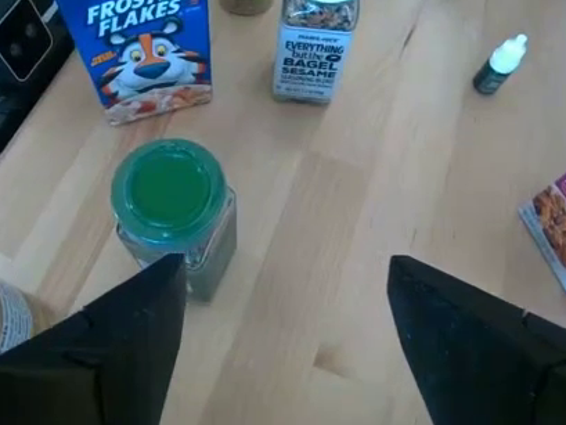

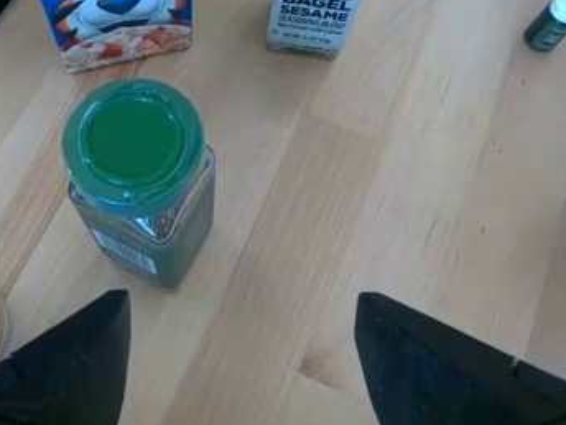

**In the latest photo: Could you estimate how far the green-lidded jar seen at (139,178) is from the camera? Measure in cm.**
15.7cm or so.

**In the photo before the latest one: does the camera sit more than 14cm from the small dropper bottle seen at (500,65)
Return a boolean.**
true

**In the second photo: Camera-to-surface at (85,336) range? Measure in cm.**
Approximately 7.7cm.

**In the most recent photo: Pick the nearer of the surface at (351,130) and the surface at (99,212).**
The surface at (99,212) is nearer.

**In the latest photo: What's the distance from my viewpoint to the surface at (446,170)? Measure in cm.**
Somewhere near 29.7cm.

